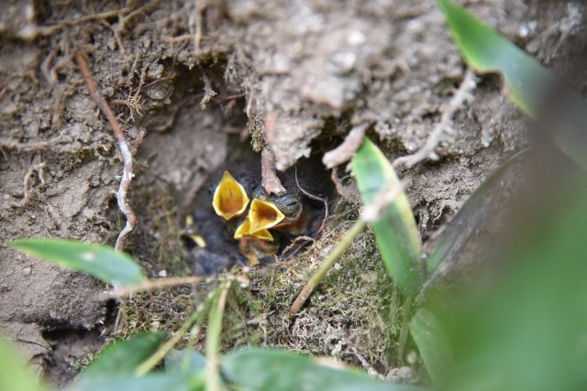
Query: Quick one: depth of the green leaf at (x=391, y=219)? Answer in a sentence.
Result: The green leaf at (x=391, y=219) is at a depth of 28.4 cm.
Query: Hey, which is nearer the camera, the green stem at (x=326, y=266) or pixel (x=99, y=324)? Answer in a sentence.
Result: For the green stem at (x=326, y=266) versus pixel (x=99, y=324), closer to the camera is the green stem at (x=326, y=266).
Query: Estimate the camera's range to the exposed root at (x=123, y=150). Answer in a sentence.
Result: The camera depth at the exposed root at (x=123, y=150) is 33.8 cm.
Query: Tell me how far into the scene pixel (x=113, y=72) sits, measured from the camera. Answer in a sentence.
Result: Seen from the camera, pixel (x=113, y=72) lies at a depth of 32.1 cm.
Query: Give me the depth of pixel (x=258, y=278). Answer in a sentence.
Result: From the lens, pixel (x=258, y=278) is about 34.9 cm away.
